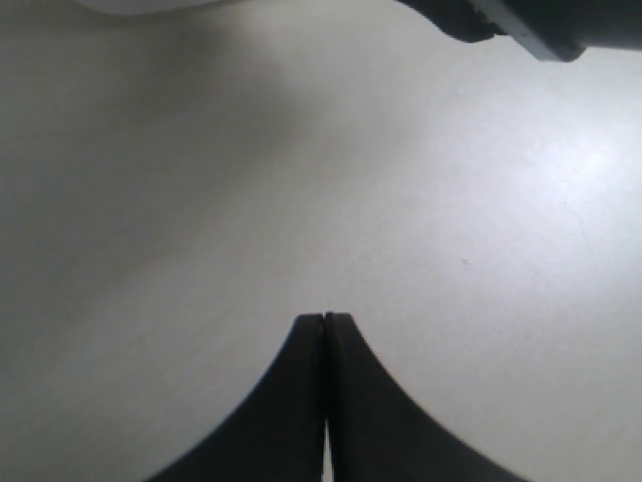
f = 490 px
Prompt: Less than 40 centimeters between the lens and the spot at (634, 410)? Return a boolean.
Response: true

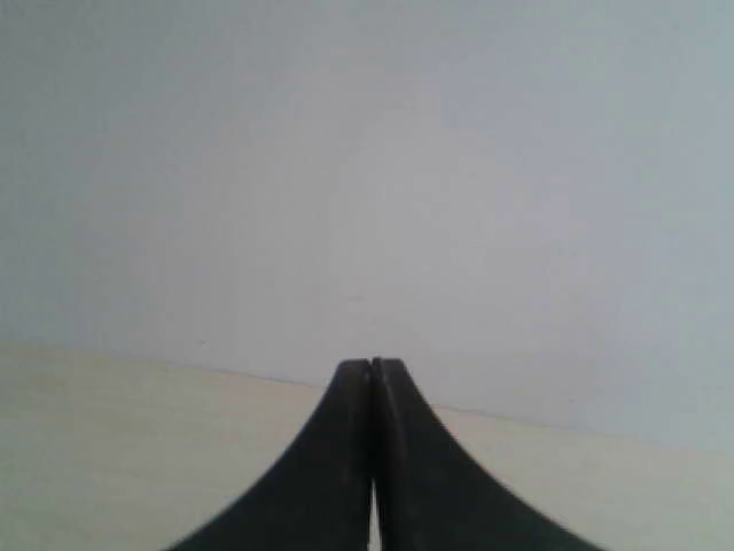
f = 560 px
Prompt: Less than 100 centimeters between the lens and the spot at (696, 223)? Return a boolean.
Response: true

